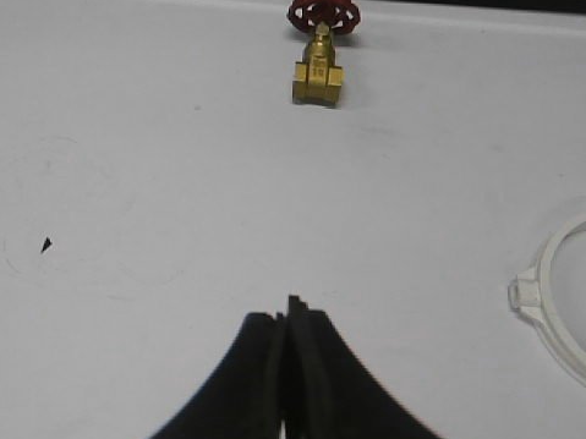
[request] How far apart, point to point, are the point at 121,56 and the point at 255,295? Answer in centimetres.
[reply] 21.3 centimetres
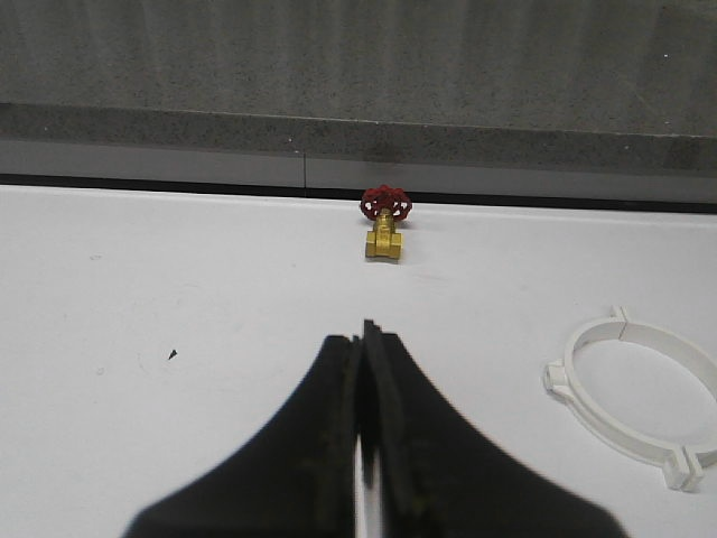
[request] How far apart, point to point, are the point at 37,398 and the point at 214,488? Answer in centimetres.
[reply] 40.3 centimetres
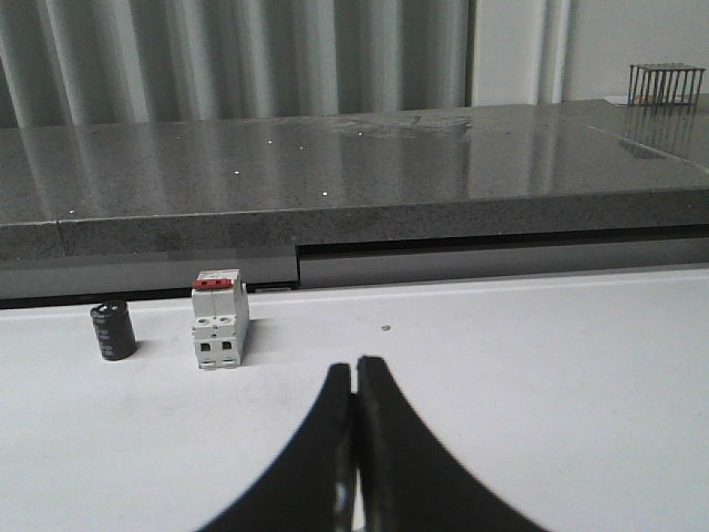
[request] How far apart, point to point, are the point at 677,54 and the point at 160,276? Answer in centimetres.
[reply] 105.7 centimetres
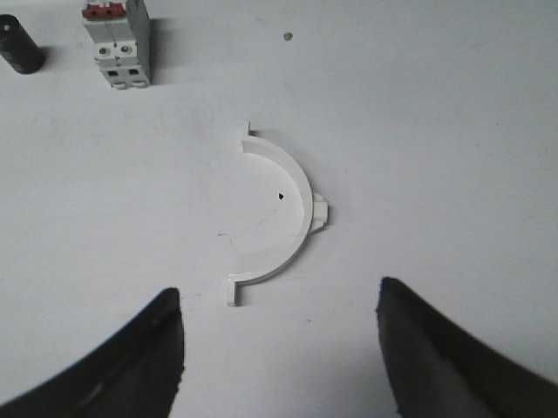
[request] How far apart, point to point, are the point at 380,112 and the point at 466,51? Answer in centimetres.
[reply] 10.8 centimetres
